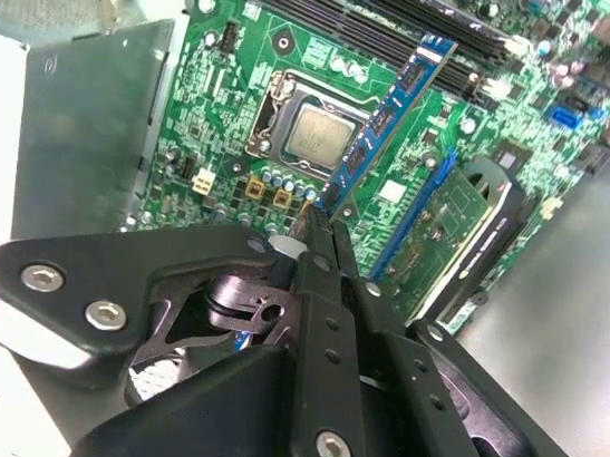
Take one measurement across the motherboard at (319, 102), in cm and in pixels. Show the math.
Actual size ≈ 24.4 cm
Edge pixels: (180, 59), (576, 182)
Apparent size = √((576 - 180)² + (182 - 59)²) = 415 px
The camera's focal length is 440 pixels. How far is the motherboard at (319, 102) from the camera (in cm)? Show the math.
Depth = focal length · actual size / apparent size = 440 · 24.4 / 415 = 25.9 cm
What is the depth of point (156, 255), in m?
0.094
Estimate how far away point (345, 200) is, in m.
0.175
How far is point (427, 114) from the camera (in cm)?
25.0
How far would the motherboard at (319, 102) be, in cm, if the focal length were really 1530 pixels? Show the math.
Depth = focal length · actual size / apparent size = 1530 · 24.4 / 415 = 90.0 cm
